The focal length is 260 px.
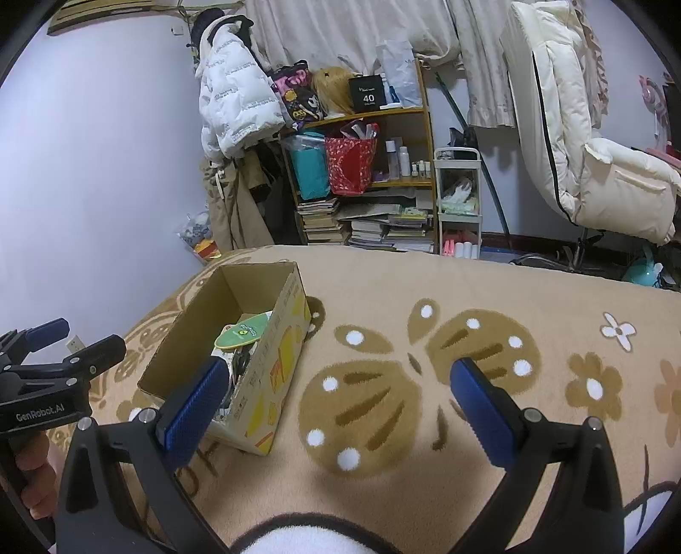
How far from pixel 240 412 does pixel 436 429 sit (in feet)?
0.675

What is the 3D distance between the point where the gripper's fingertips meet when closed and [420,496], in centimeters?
19.5

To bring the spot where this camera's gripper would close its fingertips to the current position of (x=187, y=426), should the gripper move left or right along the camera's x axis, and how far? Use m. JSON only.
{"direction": "left", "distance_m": 0.051}

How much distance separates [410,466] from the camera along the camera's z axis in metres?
0.214

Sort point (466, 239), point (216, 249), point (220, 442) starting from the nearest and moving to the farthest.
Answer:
point (220, 442)
point (466, 239)
point (216, 249)

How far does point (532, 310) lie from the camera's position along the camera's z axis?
0.338 m

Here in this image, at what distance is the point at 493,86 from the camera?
0.716 m

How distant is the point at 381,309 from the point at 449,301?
11.5 cm

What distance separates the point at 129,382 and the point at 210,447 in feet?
0.830

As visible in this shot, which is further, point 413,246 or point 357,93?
point 413,246

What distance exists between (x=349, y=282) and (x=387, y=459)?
0.332 meters

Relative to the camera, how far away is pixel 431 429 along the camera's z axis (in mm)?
245

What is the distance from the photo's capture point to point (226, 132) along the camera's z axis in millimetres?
813

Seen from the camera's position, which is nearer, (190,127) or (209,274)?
(209,274)

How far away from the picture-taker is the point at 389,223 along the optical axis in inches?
46.48

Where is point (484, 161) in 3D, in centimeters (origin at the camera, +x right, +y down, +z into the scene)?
(71.6, -59.9, 105.0)

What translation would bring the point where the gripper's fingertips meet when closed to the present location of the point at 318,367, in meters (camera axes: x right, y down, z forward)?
(-0.030, 0.079, 0.218)

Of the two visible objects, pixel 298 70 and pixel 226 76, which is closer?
pixel 226 76

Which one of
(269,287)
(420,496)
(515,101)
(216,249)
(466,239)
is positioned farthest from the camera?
(216,249)

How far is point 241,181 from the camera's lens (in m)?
1.176

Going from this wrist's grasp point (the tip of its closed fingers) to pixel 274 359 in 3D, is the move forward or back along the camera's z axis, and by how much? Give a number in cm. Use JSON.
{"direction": "forward", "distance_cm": 15.8}

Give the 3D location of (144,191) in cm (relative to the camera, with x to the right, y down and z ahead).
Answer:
(-100.0, -46.9, 102.2)

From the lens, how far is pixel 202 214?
129.4cm

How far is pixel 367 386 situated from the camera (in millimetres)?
311

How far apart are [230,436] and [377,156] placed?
1.173 metres

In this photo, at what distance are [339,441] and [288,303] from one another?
0.182 meters

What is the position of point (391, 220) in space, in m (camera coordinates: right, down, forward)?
(0.244, -0.290, 1.173)
